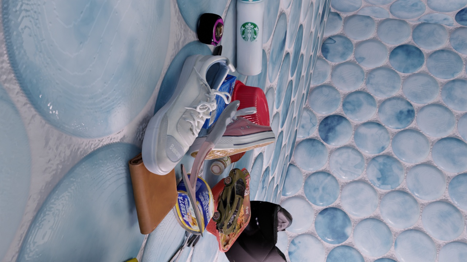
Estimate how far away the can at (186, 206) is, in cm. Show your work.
Endpoints: (198, 176), (198, 233)
Physical size ~ 11.9 cm
Size in the image = 233 - 176 = 57 px
Focal length ~ 330 px
Distance from the camera = focal length * physical size / size in the image = 330 * 11.9 / 57 = 68.9 cm
